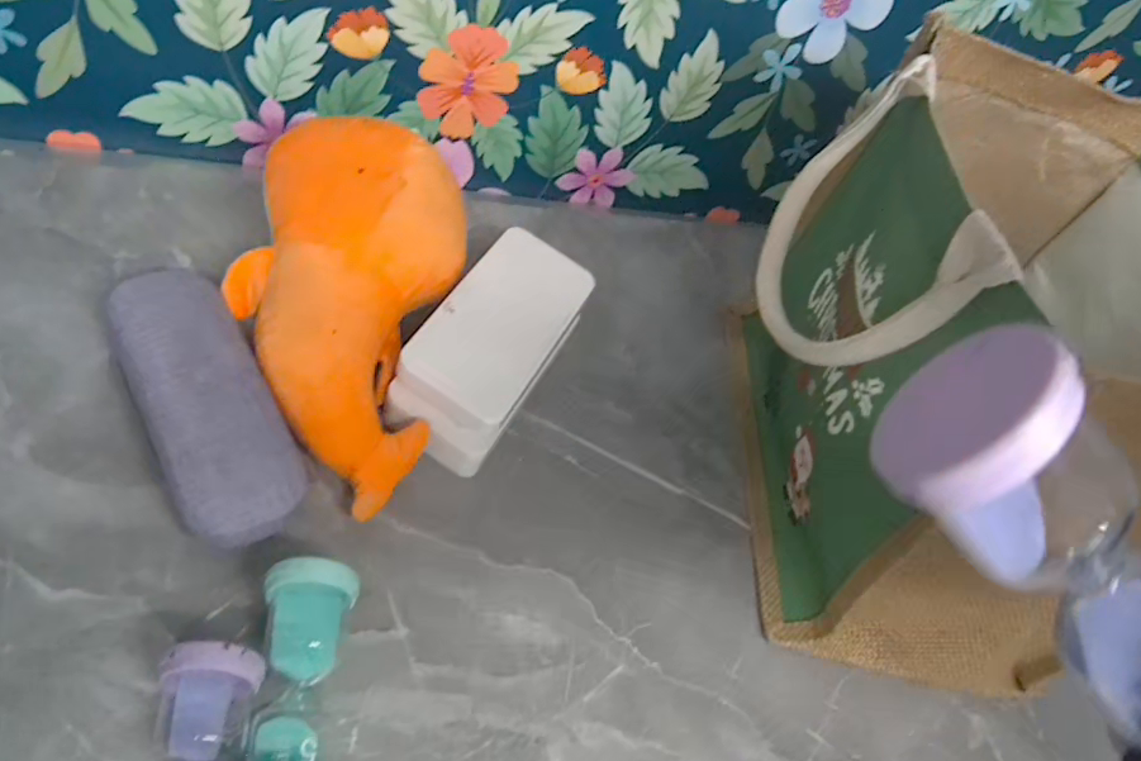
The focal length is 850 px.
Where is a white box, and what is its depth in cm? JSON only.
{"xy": [491, 336], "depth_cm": 48.0}
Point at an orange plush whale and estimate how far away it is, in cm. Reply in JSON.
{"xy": [365, 257], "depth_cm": 46.2}
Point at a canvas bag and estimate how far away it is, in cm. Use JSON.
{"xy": [939, 167], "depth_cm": 38.9}
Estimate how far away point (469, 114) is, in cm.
60.3
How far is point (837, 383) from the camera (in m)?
0.46
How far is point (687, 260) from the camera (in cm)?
66.7
